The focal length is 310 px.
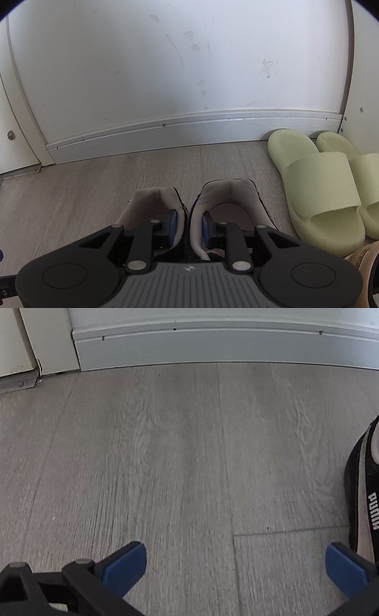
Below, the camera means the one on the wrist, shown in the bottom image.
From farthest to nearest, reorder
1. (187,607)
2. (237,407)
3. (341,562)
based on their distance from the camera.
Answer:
(237,407) > (187,607) > (341,562)

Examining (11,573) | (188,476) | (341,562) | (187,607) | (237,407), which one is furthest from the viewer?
(237,407)

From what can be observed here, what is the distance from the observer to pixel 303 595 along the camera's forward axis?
21.8cm

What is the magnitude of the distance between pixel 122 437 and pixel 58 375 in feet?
0.613

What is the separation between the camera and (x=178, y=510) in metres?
0.275

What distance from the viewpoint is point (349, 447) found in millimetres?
306

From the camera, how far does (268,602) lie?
219mm

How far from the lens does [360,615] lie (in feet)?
0.190

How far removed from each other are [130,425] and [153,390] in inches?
2.54

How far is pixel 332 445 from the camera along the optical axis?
31.0 cm

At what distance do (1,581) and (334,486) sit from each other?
0.940 ft

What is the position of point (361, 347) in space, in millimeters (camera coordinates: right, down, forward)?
(242, -170, 367)

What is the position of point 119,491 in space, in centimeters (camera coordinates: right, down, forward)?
(-6.9, 2.8, 29.1)

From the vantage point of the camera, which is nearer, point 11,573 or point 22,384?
point 11,573

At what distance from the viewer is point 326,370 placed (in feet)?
1.291

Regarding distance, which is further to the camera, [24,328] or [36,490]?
[24,328]

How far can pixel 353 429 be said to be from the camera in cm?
32.2

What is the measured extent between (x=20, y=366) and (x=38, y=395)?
0.069 m

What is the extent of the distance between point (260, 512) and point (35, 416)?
311 millimetres

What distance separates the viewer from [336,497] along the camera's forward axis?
0.889ft

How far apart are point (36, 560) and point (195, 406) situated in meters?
0.241

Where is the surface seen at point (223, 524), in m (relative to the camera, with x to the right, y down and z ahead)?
(0.029, 0.055, 0.264)

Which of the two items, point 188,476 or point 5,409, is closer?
point 188,476
